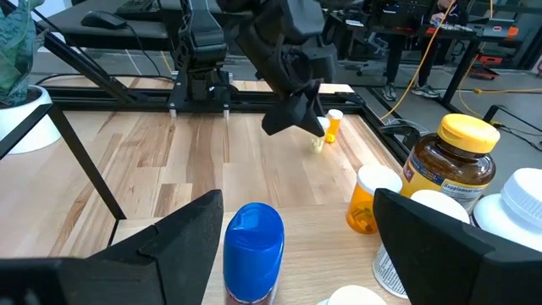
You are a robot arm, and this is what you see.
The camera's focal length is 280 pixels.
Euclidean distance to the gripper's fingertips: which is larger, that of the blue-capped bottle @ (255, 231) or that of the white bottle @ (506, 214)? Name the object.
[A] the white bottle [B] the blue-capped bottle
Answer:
[A] the white bottle
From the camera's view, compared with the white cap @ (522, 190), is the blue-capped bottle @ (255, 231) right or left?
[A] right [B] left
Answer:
[B] left
